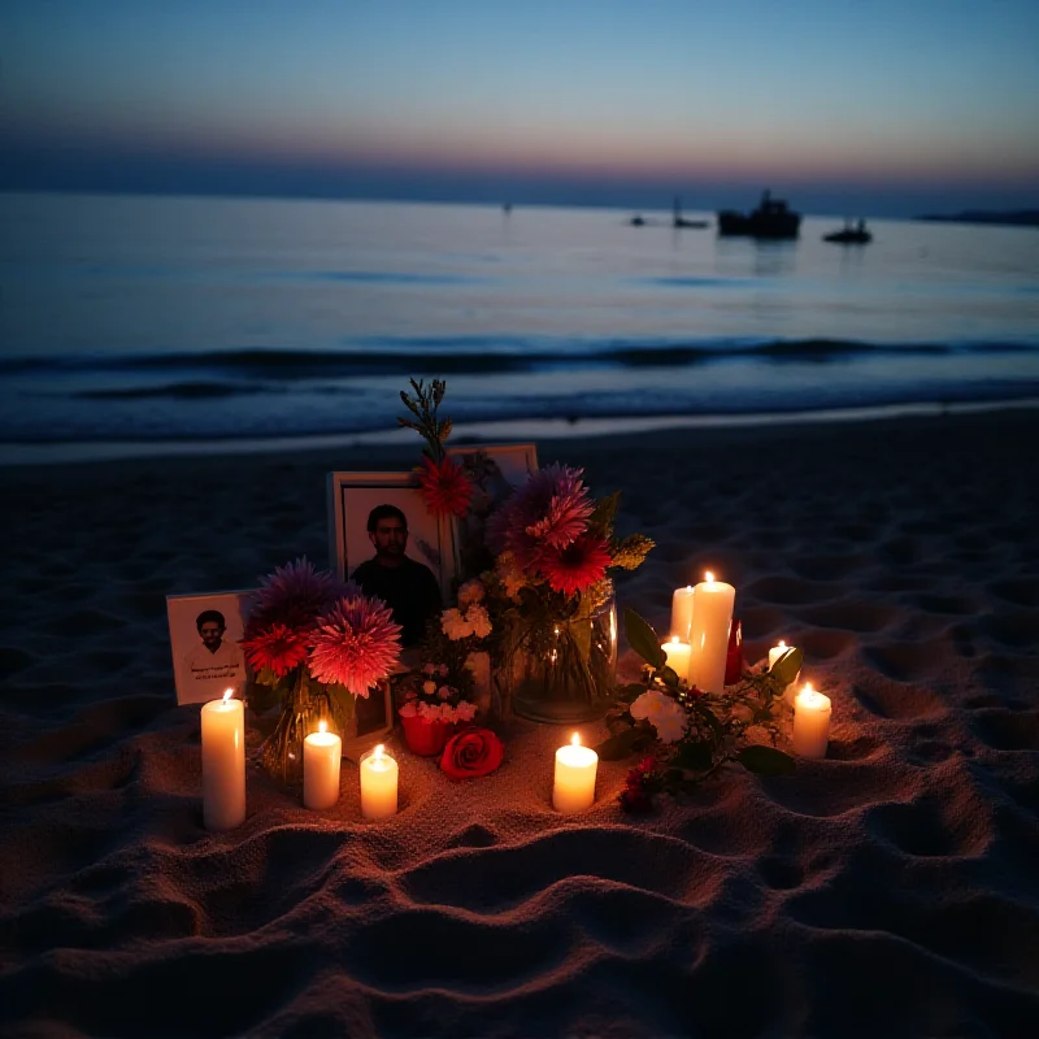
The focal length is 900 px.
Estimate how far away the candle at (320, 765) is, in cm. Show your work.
Endpoints: (322, 720), (322, 810)
Actual size ≈ 21.1 cm
Apparent size = 810 - 720 = 90 px
Distance from the camera = focal length × actual size / apparent size = 900 × 21.1 / 90 = 211.0 cm
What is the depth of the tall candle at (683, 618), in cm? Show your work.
Endpoints: (685, 586), (682, 642)
Actual size ≈ 17.3 cm
Apparent size = √((685 - 682)² + (642 - 586)²) = 56 px
Distance from the camera = focal length × actual size / apparent size = 900 × 17.3 / 56 = 278.0 cm
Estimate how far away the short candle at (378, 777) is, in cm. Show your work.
Endpoints: (379, 744), (378, 819)
Actual size ≈ 17.5 cm
Apparent size = √((379 - 378)² + (819 - 744)²) = 75 px
Distance from the camera = focal length × actual size / apparent size = 900 × 17.5 / 75 = 210.0 cm
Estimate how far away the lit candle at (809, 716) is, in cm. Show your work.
Endpoints: (809, 683), (805, 758)
Actual size ≈ 19.8 cm
Apparent size = √((809 - 805)² + (758 - 683)²) = 75 px
Distance from the camera = focal length × actual size / apparent size = 900 × 19.8 / 75 = 237.6 cm
